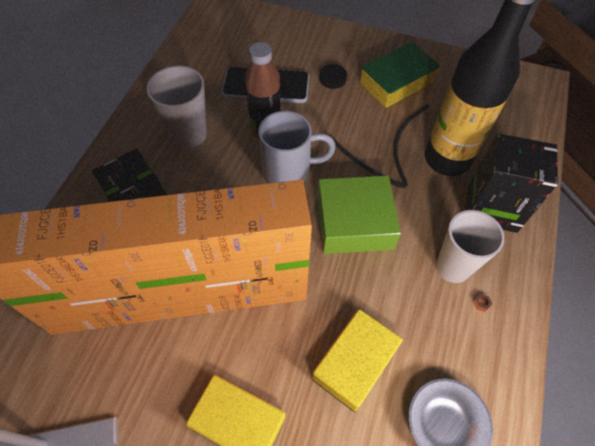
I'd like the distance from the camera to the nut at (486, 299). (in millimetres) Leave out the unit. 649
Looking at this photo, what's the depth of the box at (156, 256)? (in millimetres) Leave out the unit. 486
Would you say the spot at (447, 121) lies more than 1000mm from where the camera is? no
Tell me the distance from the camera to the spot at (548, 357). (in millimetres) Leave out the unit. 1249
